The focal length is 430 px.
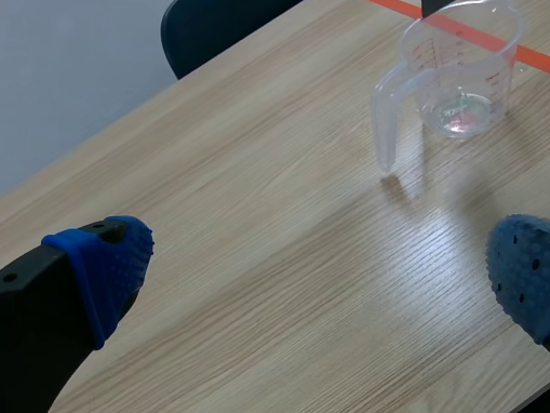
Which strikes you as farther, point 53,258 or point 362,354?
point 362,354

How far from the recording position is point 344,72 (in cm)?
50.8

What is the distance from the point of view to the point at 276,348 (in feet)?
1.044

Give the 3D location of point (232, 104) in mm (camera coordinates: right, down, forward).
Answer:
(-54, -132, 556)

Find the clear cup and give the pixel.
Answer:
(460, 85)

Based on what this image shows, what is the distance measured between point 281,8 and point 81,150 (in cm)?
38.5

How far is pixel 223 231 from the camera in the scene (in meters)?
0.417

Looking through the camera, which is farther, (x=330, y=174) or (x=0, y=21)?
(x=0, y=21)

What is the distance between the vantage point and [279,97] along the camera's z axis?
20.68 inches

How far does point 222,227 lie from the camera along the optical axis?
42.2 centimetres

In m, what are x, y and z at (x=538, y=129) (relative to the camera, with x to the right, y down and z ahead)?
(0.223, -0.066, 0.352)

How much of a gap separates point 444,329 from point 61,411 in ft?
1.043

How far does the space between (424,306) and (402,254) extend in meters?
0.047

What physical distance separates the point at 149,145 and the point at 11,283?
0.516m

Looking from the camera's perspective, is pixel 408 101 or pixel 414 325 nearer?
pixel 414 325

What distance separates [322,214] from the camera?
384mm

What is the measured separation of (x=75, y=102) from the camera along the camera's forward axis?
0.814m

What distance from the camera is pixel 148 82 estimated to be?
102.8 centimetres
